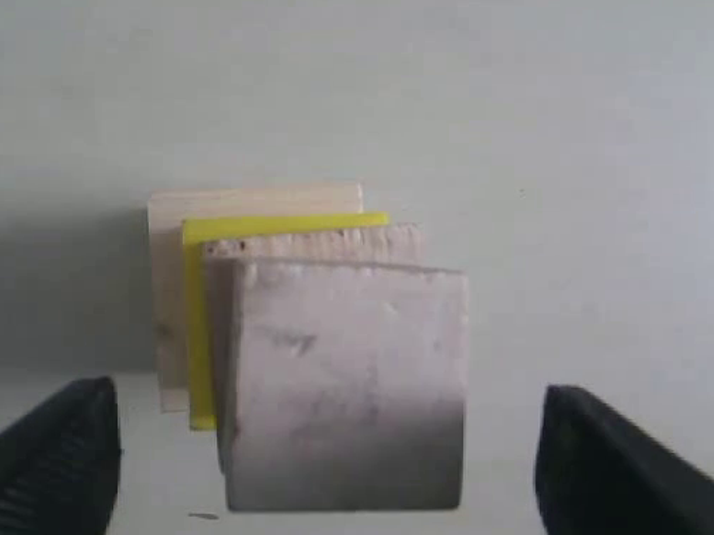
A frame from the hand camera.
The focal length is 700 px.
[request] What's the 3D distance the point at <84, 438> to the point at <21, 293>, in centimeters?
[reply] 24.4 centimeters
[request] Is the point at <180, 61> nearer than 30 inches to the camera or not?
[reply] yes
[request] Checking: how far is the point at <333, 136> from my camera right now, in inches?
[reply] 13.5 inches
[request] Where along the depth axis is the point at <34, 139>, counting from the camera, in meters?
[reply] 0.315 meters
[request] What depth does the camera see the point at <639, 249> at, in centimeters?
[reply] 37.7 centimeters
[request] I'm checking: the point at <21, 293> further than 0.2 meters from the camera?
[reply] yes
